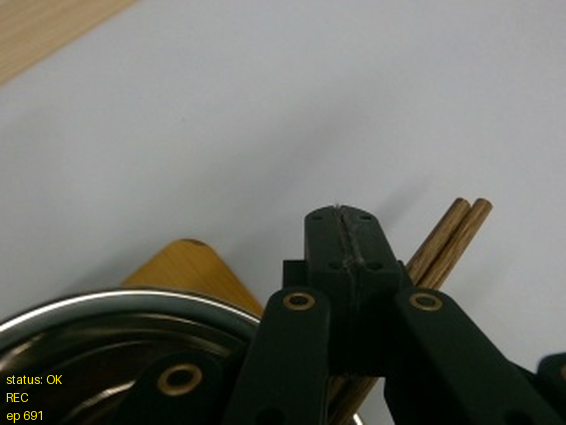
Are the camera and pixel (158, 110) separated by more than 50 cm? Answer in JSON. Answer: {"result": false}
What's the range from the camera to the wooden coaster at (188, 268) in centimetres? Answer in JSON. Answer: {"result_cm": 15.3}
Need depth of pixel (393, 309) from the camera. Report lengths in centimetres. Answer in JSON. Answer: {"result_cm": 7.2}
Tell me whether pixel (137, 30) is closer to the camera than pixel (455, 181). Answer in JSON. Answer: {"result": false}
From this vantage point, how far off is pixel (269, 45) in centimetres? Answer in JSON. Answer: {"result_cm": 19.0}
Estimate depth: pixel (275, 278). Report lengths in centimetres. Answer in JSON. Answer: {"result_cm": 15.4}
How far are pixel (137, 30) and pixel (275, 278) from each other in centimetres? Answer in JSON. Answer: {"result_cm": 14.2}
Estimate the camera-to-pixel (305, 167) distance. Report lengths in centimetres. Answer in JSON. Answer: {"result_cm": 16.9}
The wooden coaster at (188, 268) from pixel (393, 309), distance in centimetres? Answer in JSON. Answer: {"result_cm": 9.9}
